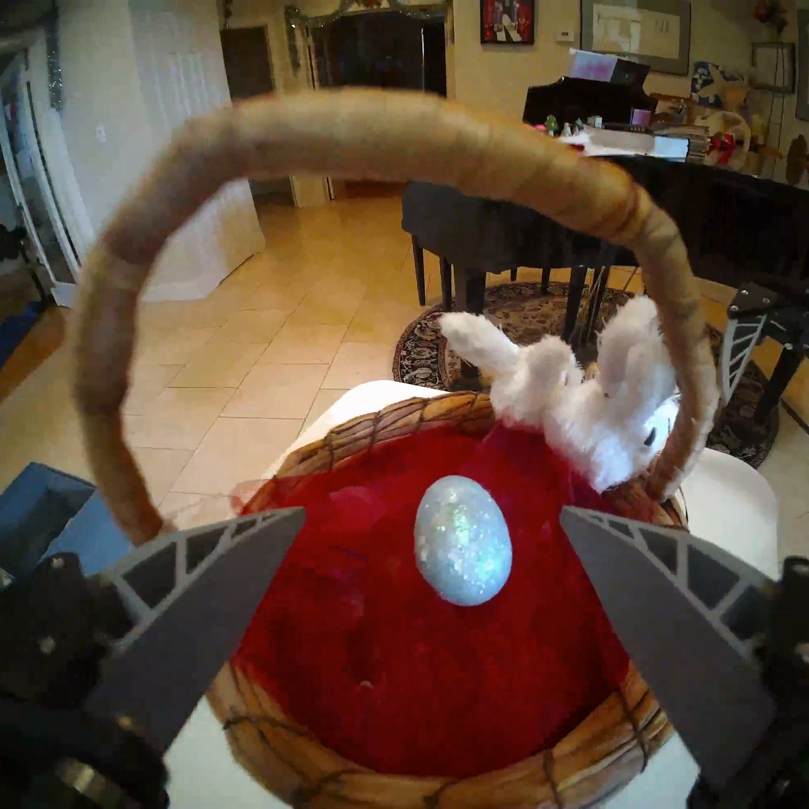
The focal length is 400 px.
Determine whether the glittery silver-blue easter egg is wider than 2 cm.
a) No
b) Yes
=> b)
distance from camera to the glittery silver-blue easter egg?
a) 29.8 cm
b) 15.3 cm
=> b)
